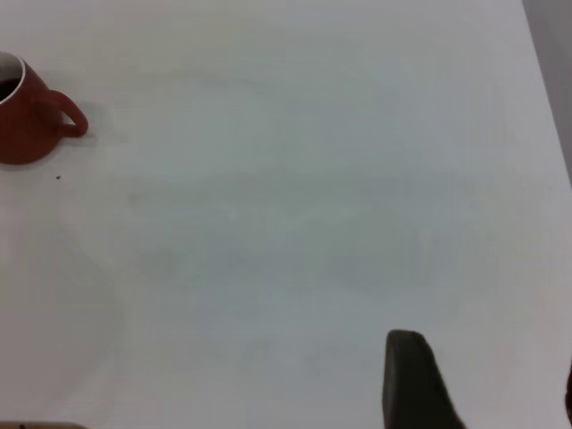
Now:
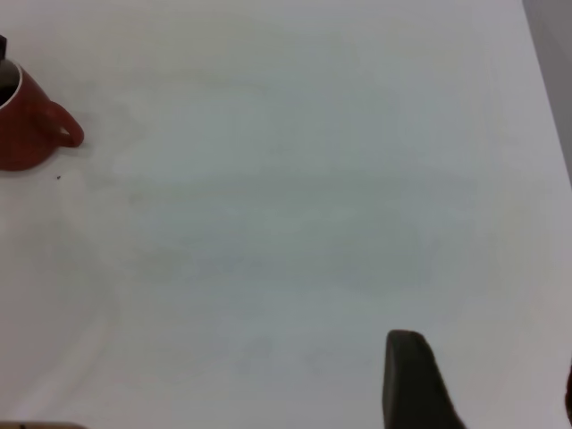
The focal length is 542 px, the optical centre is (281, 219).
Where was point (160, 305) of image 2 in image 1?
[161, 300]
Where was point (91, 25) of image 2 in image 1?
[95, 20]
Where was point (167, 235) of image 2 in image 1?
[169, 231]
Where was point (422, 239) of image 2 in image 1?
[423, 237]
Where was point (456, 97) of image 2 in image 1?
[459, 97]
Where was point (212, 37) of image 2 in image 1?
[216, 33]
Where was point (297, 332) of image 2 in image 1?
[297, 329]
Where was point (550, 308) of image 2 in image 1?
[551, 309]
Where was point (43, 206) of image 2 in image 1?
[45, 200]
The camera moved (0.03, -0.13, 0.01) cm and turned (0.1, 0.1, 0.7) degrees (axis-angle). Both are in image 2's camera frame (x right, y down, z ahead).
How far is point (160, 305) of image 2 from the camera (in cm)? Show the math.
In image 1: (161, 300)
Lens distortion: small
Corrected for the turn = (161, 300) rotated by (-0.1, -0.1, -0.7) degrees = (161, 302)
Parallax in y = 302 - 305 = -3 px, too small to triangulate
Depth by eye ≈ 44.6 cm
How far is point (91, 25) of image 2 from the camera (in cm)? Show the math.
In image 1: (95, 20)
Lens distortion: small
Corrected for the turn = (95, 20) rotated by (-0.1, -0.1, -0.7) degrees = (92, 23)
Parallax in y = 23 - 25 = -2 px, too small to triangulate
Depth by eye ≈ 60.2 cm
